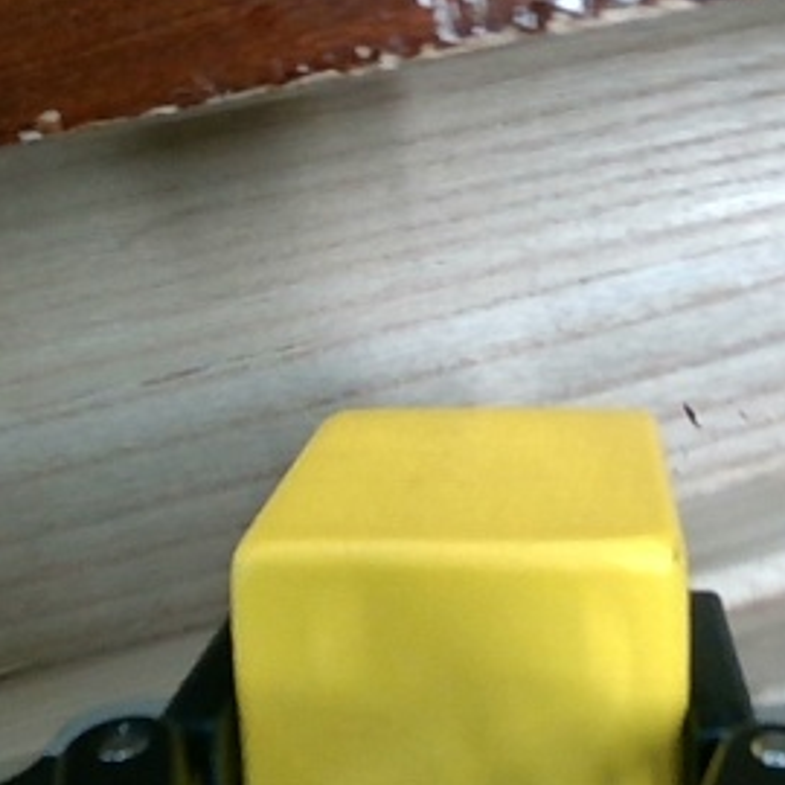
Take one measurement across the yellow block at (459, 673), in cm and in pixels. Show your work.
True size: about 4.8 cm
Opposite edges: (239, 673), (687, 673)
Size in pixels = 687 - 239 = 448 px
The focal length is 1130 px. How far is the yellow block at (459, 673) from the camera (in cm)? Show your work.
Distance from the camera = focal length * true size / size in pixels = 1130 * 4.8 / 448 = 12.1 cm
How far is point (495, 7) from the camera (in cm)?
15.3
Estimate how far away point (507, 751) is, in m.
0.12
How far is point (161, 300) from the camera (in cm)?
23.7
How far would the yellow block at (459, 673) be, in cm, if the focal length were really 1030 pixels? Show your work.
Distance from the camera = focal length * true size / size in pixels = 1030 * 4.8 / 448 = 11.0 cm
